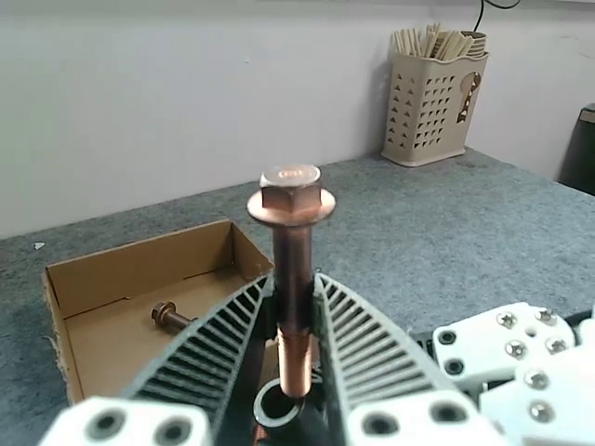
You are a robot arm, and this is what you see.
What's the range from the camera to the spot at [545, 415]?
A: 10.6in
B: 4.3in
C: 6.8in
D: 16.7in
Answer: B
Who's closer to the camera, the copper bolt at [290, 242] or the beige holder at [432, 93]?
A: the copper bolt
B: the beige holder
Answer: A
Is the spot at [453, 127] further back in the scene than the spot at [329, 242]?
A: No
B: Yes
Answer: B
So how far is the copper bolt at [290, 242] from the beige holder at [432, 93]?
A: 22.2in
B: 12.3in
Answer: A
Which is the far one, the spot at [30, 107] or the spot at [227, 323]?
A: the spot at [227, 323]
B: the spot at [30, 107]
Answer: B
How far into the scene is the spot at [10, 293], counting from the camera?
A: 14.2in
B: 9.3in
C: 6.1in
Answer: A
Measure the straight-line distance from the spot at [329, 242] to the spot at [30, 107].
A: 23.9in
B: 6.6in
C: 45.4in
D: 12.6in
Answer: D
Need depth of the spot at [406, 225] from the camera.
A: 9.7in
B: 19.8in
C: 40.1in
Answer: B
